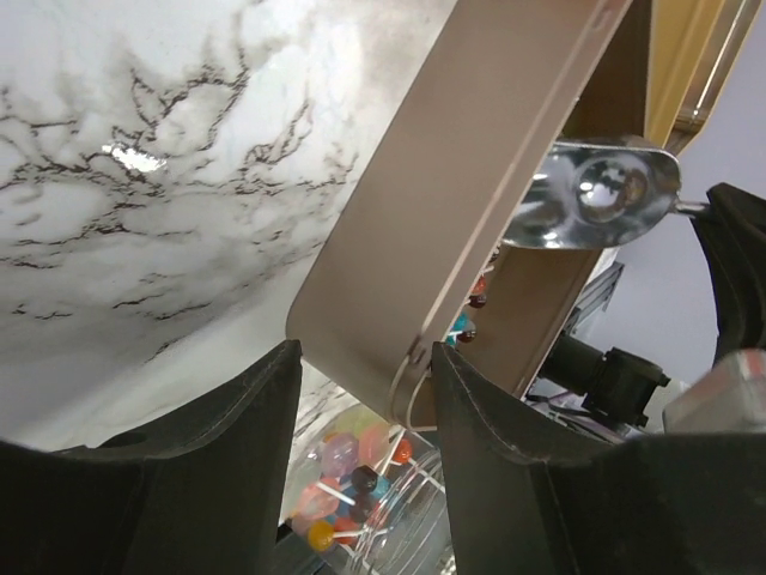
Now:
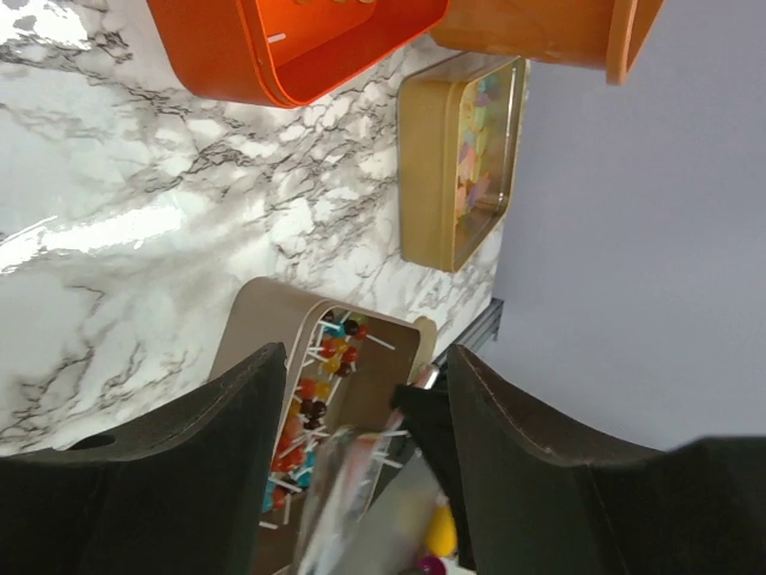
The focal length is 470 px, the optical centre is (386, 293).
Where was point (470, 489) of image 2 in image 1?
on the gripper
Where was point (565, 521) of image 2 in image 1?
on the gripper
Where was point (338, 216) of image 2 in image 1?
hidden
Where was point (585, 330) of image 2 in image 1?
hidden
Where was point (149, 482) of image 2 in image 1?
on the gripper
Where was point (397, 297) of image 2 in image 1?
hidden
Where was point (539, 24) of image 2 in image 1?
out of view
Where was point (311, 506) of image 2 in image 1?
hidden
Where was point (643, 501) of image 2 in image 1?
on the gripper
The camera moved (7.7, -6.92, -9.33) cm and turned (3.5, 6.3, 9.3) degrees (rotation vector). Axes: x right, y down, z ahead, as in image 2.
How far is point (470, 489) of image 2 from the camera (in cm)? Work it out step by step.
In image 1: it moves with the camera, so can't triangulate
Estimated depth ~ 10.8 cm
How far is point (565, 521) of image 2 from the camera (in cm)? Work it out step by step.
In image 1: it moves with the camera, so can't triangulate
Estimated depth ~ 5.6 cm
